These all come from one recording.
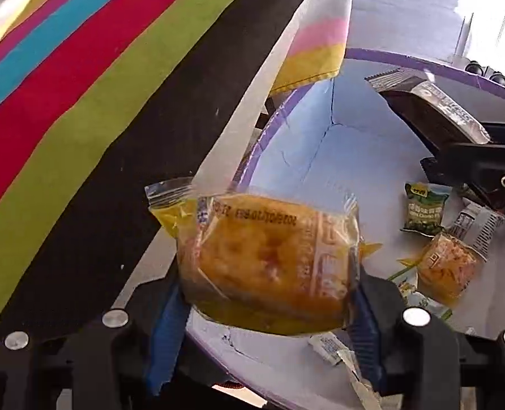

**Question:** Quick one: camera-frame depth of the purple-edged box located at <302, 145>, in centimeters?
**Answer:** 34.8

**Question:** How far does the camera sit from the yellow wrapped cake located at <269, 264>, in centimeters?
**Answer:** 9.5

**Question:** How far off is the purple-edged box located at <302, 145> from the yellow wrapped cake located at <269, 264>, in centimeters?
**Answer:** 26.8

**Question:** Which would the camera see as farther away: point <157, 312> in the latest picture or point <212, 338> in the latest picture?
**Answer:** point <212, 338> in the latest picture

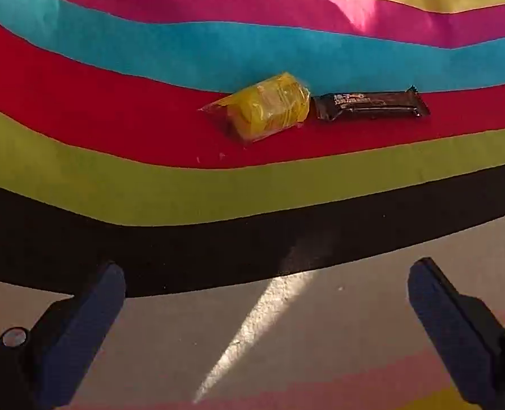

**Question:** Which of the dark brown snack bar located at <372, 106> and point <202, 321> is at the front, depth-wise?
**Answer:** point <202, 321>

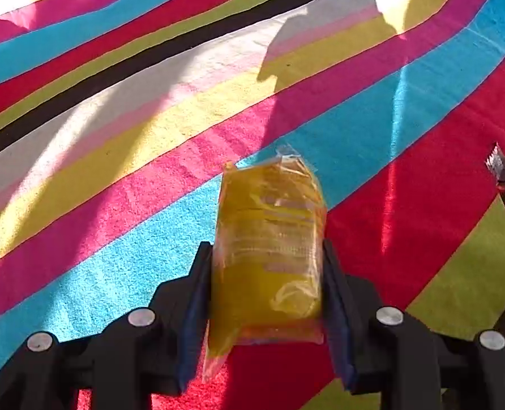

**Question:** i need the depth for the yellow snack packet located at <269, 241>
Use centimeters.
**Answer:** 9.5

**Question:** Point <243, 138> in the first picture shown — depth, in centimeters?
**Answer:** 19.7

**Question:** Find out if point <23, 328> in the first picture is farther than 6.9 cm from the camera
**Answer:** Yes.

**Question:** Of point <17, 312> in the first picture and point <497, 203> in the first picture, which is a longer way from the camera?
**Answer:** point <497, 203> in the first picture

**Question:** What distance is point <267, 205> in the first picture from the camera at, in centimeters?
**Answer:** 10.4

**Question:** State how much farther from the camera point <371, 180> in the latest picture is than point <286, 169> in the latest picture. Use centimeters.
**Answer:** 9.1

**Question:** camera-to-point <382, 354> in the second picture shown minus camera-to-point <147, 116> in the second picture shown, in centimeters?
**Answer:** -7.7

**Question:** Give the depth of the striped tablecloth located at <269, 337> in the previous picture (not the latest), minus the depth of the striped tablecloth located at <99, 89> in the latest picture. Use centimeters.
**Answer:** -14.0

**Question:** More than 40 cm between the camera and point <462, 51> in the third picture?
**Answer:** No.

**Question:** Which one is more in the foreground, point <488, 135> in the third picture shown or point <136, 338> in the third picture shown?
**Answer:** point <136, 338> in the third picture shown

